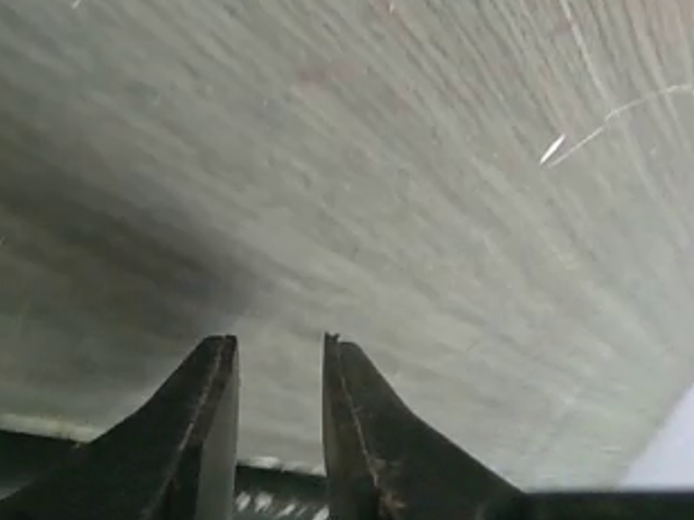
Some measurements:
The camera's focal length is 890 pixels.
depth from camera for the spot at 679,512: 3.6 centimetres
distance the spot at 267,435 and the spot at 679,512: 15.5 centimetres
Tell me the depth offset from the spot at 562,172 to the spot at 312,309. -5.1 centimetres
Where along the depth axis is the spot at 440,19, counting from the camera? 15.1 centimetres
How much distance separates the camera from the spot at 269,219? 14.6 centimetres
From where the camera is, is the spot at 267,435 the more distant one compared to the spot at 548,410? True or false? false
